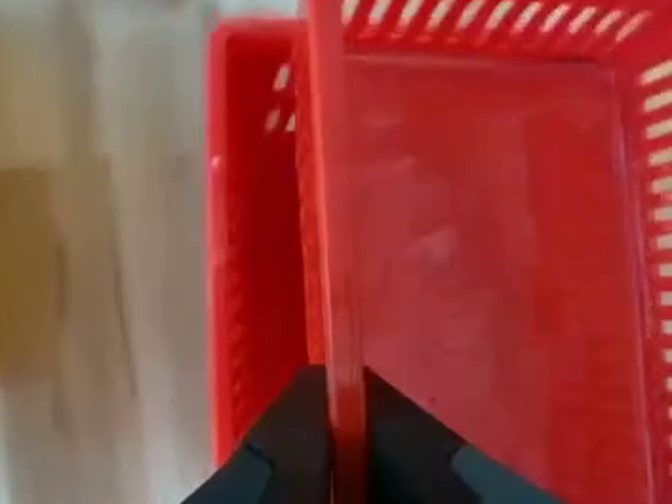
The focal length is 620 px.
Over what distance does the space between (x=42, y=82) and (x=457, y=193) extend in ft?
0.458

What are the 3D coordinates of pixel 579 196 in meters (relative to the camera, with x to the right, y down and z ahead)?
(0.073, -0.016, 0.194)

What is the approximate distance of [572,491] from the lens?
183 mm

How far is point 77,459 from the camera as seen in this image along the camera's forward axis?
190 millimetres

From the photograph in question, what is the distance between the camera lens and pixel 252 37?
154 mm

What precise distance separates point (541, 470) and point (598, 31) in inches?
5.05

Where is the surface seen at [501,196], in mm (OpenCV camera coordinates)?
(48, -16, 187)

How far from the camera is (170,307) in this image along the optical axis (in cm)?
20.2

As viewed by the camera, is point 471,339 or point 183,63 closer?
point 471,339

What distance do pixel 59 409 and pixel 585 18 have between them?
19.7cm

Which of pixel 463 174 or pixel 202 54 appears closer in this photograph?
pixel 463 174

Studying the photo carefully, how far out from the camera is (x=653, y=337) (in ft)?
0.637

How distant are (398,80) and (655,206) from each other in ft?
0.284

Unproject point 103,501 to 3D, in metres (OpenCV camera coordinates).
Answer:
(-0.076, 0.081, 0.190)

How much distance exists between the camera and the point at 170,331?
0.201 metres

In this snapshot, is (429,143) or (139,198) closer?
(429,143)

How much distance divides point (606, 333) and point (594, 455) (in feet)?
0.120

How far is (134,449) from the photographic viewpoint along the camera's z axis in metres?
0.194

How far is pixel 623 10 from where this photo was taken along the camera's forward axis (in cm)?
18.1

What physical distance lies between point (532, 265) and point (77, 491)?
0.522 ft

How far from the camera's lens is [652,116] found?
0.630 ft
